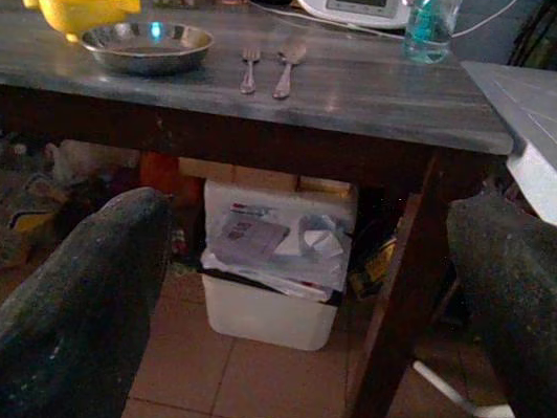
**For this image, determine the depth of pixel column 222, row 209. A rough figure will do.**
Around 41 inches.

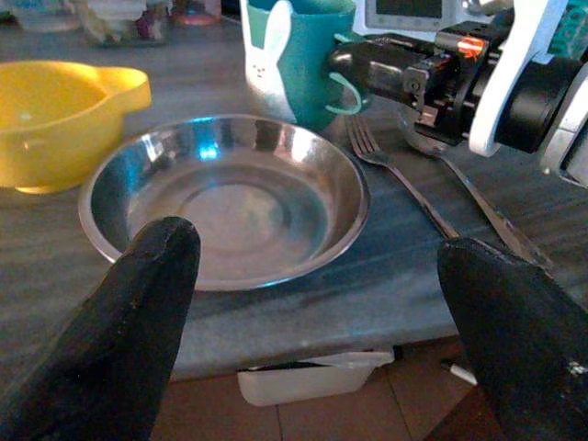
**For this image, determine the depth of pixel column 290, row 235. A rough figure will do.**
Around 9 inches.

